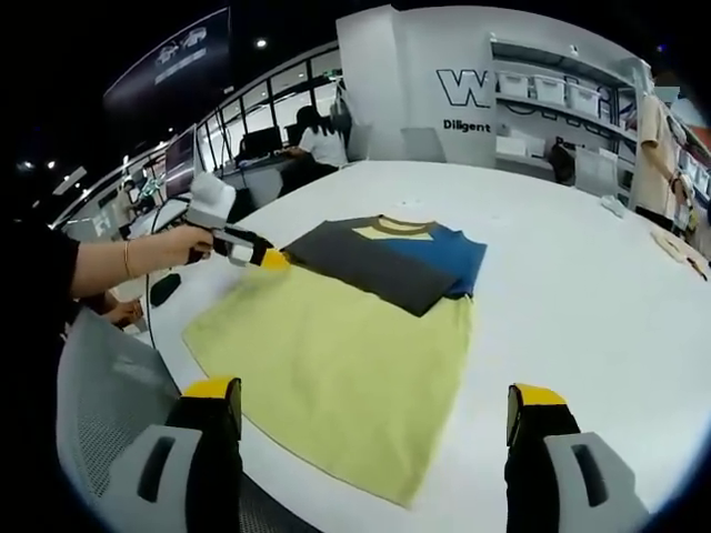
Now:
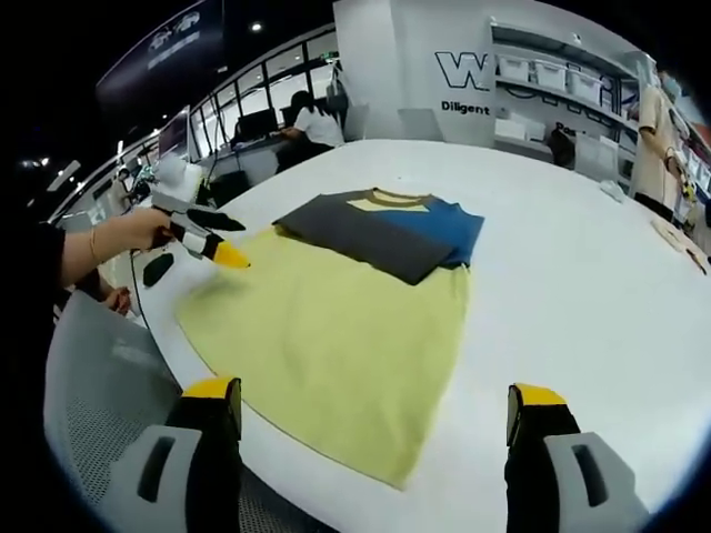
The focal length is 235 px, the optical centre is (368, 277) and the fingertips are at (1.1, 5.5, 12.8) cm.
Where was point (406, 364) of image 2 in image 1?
[411, 392]
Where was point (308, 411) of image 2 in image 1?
[317, 435]
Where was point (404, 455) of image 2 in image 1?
[410, 477]
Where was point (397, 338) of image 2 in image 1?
[403, 367]
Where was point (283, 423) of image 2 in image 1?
[294, 446]
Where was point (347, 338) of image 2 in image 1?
[355, 367]
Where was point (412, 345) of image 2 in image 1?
[418, 375]
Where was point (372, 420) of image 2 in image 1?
[379, 443]
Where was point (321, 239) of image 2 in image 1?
[328, 268]
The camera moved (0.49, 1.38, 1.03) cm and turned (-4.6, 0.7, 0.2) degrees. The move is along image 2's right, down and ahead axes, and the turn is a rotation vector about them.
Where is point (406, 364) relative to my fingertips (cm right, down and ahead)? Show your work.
Match in image 1: (411, 392)
Lens distortion: small
With the camera's turn undone = (411, 392) rotated by (4.6, -0.7, -0.2) degrees = (407, 369)
Disparity in y = 369 − 364 = 5 px, too small to triangulate
Depth ≈ 19.3 cm
Right of the camera ≈ 3.3 cm
Down from the camera ≈ 7.6 cm
From the fingertips = (right, down, depth) − fingertips = (3.3, 7.6, 19.3) − (1.1, 5.5, 12.8) = (2.2, 2.1, 6.5) cm
Would the fingertips close on that exact spot? no
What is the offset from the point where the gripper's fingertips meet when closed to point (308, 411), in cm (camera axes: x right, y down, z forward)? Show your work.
Match in image 1: (317, 435)
Lens distortion: too large to triangulate
Depth ≈ 16.8 cm
Right of the camera ≈ -5.0 cm
Down from the camera ≈ 11.1 cm
From the fingertips = (right, down, depth) − fingertips = (-5.0, 11.1, 16.8) − (1.1, 5.5, 12.8) = (-6.1, 5.6, 4.0) cm
Would the fingertips close on that exact spot? no
